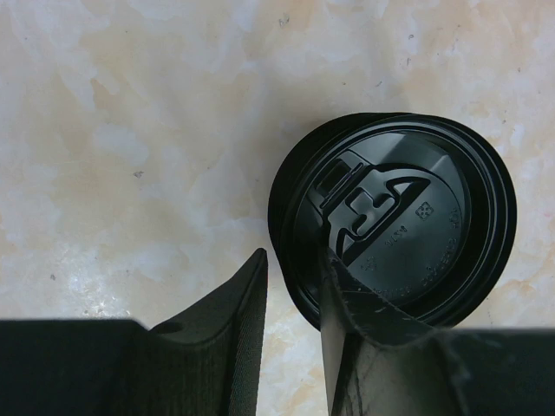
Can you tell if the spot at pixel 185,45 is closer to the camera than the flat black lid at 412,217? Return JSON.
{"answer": false}
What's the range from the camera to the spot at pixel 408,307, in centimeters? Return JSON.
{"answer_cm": 16.0}
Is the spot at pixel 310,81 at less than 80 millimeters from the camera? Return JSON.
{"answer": false}
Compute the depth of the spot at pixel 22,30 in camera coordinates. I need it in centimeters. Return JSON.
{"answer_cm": 16.5}
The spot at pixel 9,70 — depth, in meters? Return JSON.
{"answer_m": 0.167}
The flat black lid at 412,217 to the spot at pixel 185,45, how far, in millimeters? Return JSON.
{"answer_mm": 128}
